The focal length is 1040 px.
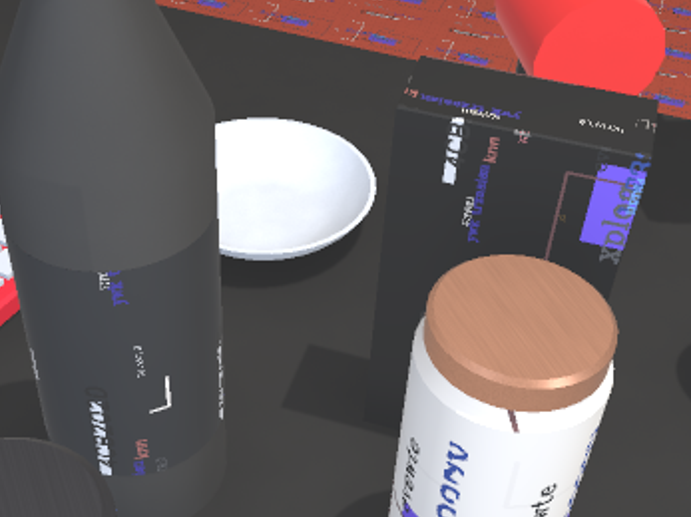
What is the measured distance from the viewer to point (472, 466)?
0.345 meters

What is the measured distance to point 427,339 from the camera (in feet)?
1.121

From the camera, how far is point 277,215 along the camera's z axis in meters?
0.598

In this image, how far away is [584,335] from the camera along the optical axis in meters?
0.335

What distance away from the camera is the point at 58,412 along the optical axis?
398 millimetres

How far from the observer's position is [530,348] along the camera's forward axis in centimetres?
32.9

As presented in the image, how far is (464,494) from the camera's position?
13.98 inches

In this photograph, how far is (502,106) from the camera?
1.244 feet

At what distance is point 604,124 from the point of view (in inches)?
14.71
